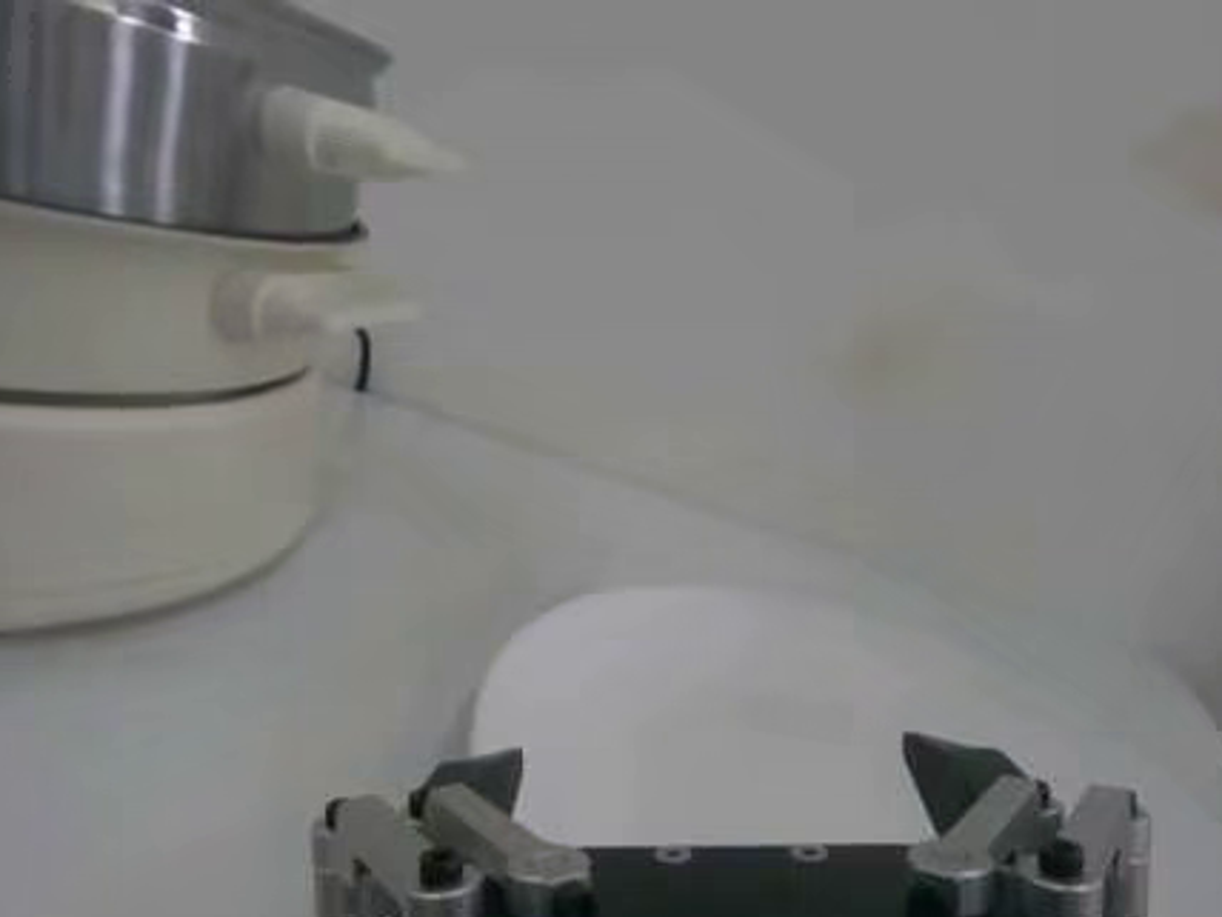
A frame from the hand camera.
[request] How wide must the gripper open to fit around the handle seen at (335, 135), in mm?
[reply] Something like 26 mm.
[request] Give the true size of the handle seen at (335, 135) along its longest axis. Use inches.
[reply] Probably 2.6 in.
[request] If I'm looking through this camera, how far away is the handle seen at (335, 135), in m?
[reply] It's roughly 0.309 m from the lens.
